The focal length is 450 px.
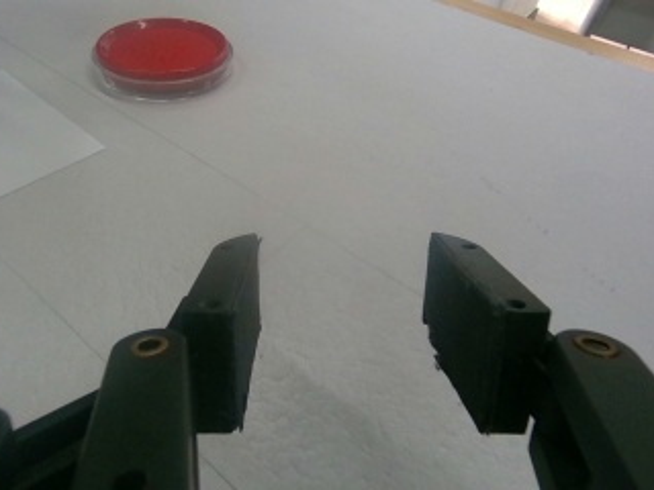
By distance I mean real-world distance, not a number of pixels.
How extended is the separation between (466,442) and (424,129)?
16.9 cm

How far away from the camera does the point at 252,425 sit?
0.130 m

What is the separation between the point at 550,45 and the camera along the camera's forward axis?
13.70 inches

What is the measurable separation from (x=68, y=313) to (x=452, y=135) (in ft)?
0.677

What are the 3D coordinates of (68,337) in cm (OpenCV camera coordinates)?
(-8.5, 3.1, 14.1)

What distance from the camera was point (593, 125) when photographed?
10.80 inches

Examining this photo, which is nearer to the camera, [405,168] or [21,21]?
[405,168]

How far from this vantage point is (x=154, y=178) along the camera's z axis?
0.649ft

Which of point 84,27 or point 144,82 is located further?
point 84,27

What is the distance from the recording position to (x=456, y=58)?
0.317 metres

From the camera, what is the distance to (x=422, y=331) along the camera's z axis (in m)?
0.160

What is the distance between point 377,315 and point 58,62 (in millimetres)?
244

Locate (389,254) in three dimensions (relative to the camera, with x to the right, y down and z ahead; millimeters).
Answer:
(25, 4, 183)

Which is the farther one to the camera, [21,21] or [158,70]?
[21,21]

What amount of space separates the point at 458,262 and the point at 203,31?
0.251 metres

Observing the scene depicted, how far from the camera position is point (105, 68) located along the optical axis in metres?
0.235

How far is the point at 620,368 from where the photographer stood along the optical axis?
63 mm

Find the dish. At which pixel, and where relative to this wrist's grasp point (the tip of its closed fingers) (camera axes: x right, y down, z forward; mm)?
[162, 50], offset (-99, -121, 142)
